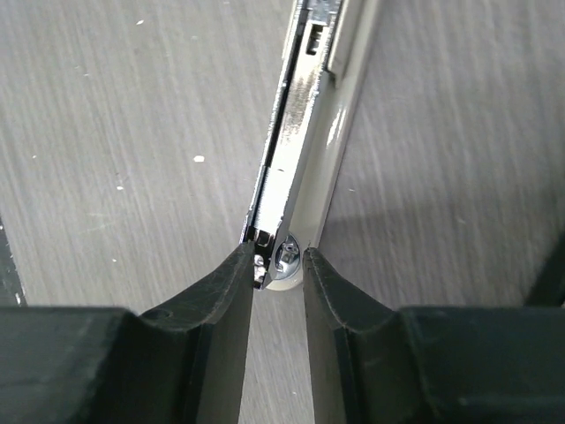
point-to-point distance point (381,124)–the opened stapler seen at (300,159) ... 39 millimetres
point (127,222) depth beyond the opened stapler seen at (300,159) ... 70 millimetres
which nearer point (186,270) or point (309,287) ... Point (309,287)
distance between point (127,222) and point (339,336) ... 192 millimetres
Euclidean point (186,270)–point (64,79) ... 142 millimetres
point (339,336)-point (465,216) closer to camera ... Point (339,336)
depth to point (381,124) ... 151 millimetres
